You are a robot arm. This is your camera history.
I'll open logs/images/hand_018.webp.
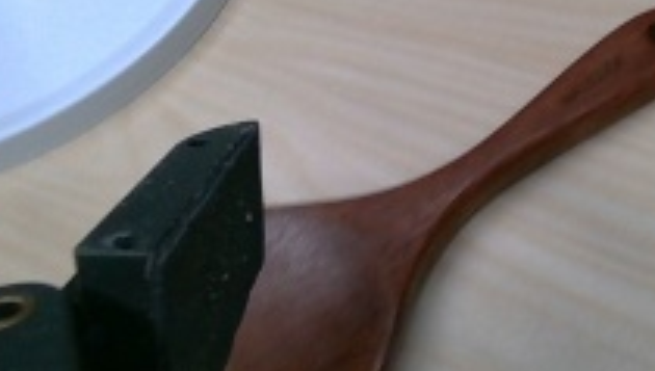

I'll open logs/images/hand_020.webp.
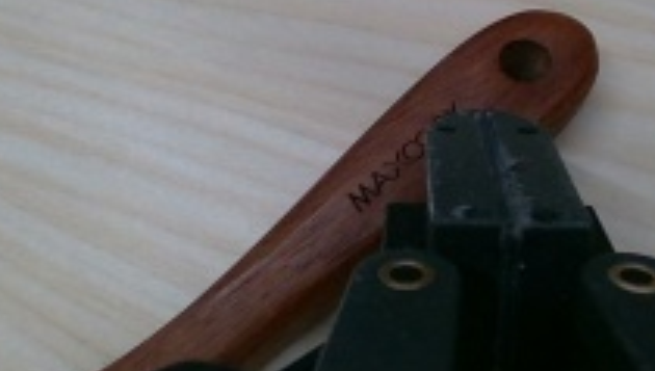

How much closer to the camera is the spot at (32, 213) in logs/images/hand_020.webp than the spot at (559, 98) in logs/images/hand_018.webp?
5.8 centimetres
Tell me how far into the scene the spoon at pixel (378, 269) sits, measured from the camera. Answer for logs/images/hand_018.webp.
Roughly 16.9 centimetres
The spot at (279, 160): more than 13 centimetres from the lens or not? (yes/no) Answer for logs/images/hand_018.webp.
Yes
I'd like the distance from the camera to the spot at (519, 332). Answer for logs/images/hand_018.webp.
Roughly 16.7 centimetres
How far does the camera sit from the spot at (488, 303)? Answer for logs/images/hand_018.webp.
Roughly 17.3 centimetres
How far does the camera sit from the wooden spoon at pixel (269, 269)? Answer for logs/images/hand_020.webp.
Roughly 9.2 centimetres
